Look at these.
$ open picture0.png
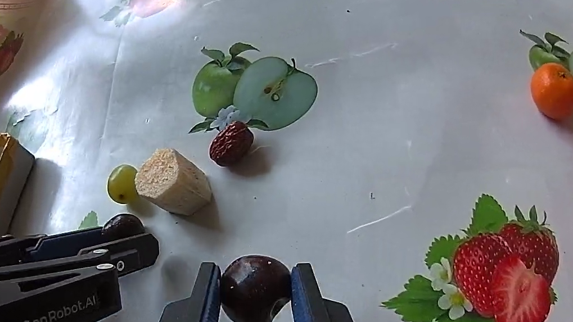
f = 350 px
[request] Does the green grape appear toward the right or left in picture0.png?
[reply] left
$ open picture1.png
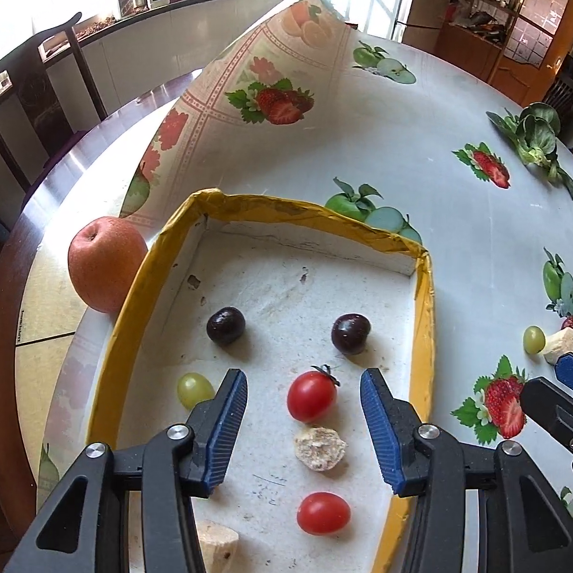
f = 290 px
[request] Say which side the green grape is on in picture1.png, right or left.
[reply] left
